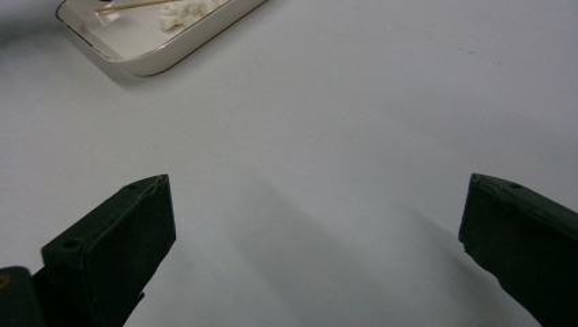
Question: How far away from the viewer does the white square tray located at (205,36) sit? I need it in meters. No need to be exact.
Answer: I'd estimate 0.20m.

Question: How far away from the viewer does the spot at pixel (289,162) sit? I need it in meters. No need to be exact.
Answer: I'd estimate 0.14m.

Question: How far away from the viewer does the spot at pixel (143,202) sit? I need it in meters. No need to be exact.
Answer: I'd estimate 0.07m.

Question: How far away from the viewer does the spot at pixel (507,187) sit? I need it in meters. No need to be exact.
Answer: I'd estimate 0.07m.

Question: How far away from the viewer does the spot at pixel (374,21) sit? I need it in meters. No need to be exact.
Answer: I'd estimate 0.19m.

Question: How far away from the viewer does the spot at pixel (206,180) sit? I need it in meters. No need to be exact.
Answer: I'd estimate 0.14m.

